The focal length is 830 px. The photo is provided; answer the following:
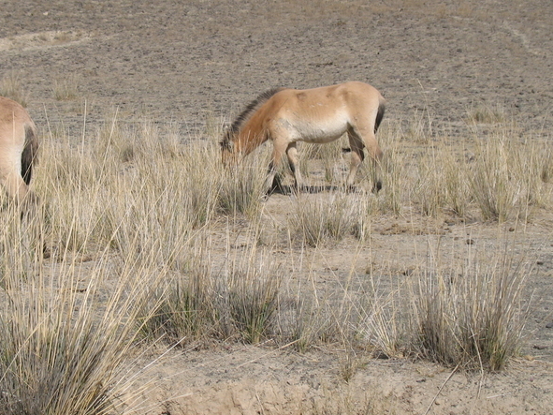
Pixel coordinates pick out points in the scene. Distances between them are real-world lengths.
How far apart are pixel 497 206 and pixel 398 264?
228cm

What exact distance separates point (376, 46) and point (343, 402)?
18600mm

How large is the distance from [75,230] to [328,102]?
14.4ft

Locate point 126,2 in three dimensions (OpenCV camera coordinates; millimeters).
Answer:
(-5362, -7353, 29346)

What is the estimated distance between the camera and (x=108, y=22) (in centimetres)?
2693

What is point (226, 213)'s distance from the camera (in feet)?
30.1

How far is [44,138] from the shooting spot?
37.7 feet

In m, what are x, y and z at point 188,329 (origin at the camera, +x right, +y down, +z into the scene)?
(-0.56, 0.78, 5.31)

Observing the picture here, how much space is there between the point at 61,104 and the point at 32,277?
1314 cm

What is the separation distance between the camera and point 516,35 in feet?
76.1

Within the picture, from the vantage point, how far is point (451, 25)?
23990 millimetres

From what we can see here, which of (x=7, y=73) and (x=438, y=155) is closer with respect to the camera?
(x=438, y=155)

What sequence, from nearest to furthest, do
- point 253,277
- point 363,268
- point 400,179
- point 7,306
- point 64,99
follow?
point 7,306, point 253,277, point 363,268, point 400,179, point 64,99

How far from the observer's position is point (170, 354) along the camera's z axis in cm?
512

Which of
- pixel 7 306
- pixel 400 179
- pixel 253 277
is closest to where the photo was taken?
pixel 7 306

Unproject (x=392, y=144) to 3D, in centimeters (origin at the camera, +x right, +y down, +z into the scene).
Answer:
(161, -88, 1173)

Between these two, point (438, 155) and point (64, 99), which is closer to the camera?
point (438, 155)

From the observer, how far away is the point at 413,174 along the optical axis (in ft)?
35.5

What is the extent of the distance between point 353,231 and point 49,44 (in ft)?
61.8

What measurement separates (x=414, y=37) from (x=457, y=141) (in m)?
10.5

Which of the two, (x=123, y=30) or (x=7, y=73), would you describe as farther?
(x=123, y=30)

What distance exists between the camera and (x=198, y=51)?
23199 millimetres

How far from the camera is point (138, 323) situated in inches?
202
